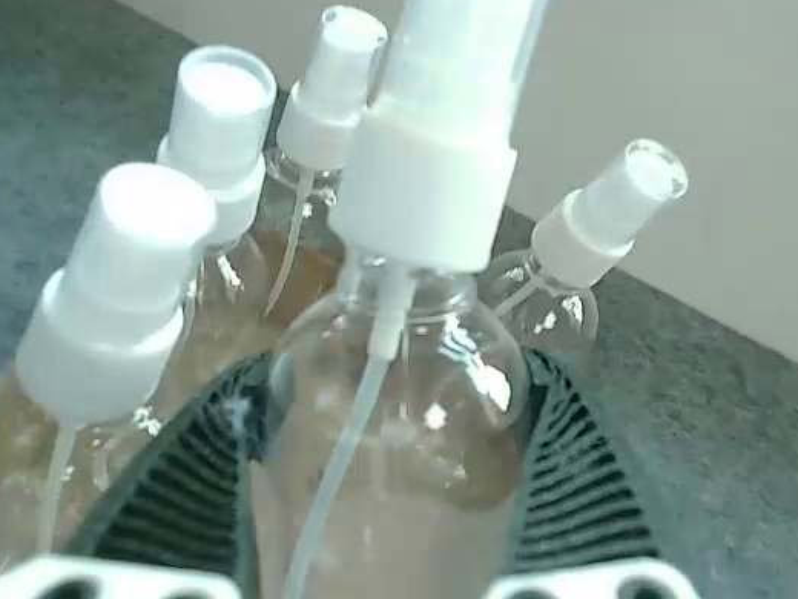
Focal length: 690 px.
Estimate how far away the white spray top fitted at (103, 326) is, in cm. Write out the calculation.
Physical span ~ 4.6 cm
Edges: (61, 421), (175, 171)
Span in the image = sqrt((175 - 61)**2 + (421 - 171)**2) = 275 px
Distance from the camera = focal length * physical span / span in the image = 690 * 4.6 / 275 = 11.5 cm
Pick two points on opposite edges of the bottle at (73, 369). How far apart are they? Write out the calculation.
Physical span ~ 2.2 cm
Edges: (20, 341), (142, 407)
Span in the image = sqrt((142 - 20)**2 + (407 - 341)**2) = 139 px
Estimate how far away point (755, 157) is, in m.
0.34
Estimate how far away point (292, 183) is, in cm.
19.6
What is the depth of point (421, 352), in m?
0.10
